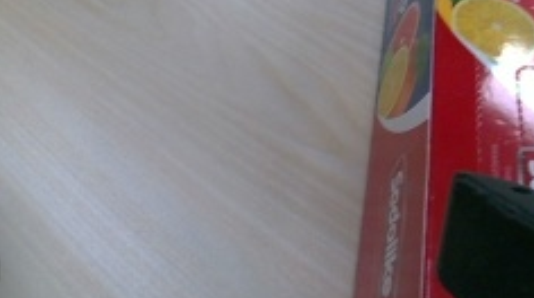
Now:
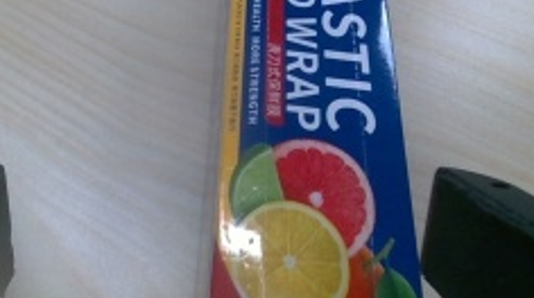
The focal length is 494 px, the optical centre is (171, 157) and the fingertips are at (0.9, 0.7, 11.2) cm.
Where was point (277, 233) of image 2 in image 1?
[485, 10]
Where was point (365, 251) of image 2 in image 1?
out of view
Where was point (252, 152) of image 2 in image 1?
out of view
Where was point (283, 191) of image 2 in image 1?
out of view
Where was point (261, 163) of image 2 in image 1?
out of view
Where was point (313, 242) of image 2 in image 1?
[513, 20]
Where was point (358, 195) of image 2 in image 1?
out of view
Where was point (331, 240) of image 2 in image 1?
[527, 21]
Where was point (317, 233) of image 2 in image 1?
[517, 15]
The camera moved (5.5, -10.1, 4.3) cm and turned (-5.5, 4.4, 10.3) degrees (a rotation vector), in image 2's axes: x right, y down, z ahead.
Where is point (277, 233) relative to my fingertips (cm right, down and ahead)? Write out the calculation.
Same point in image 1: (485, 10)
Lens distortion: small
With the camera's turn undone = (485, 10) rotated by (5.5, -4.4, -10.3) degrees = (410, -87)
Parallax in y = -87 - 233 = -320 px
Pixels from centre = -87 - 157 = -244 px
Depth = (focal length * move down - pixels from centre * move ahead) / parallax = (494 * (-10.1) - (-244) * 4.3) / (-320) = (-4989.4 - (-1049.2)) / (-320) = -3940.2 / (-320) = 12.3 cm
Right of the camera = (x - centre x) * depth / focal length = (277 - 171) * 12.3 / 494 = 2.6 cm
Down from the camera = (y - centre y) * depth / focal length = (233 - 157) * 12.3 / 494 = 1.9 cm
Offset = (right, down, depth) - fingertips = (2.6, 1.9, 12.3) - (0.9, 0.7, 11.2) = (1.7, 1.2, 1.1) cm
Would closing now pinch that exact spot? maybe
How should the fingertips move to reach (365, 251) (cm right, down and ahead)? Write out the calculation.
Same point in image 1: out of view, so can't triangulate
Depth ~ 12.0 cm
Right of the camera = (x - centre x) * depth / focal length = (365 - 171) * 12.0 / 494 = 4.7 cm
Down from the camera = (y - centre y) * depth / focal length = (251 - 157) * 12.0 / 494 = 2.3 cm
Offset = (right, down, depth) - fingertips = (4.7, 2.3, 12.0) - (0.9, 0.7, 11.2) = (3.8, 1.6, 0.8) cm
Would closing now pinch that exact spot? maybe
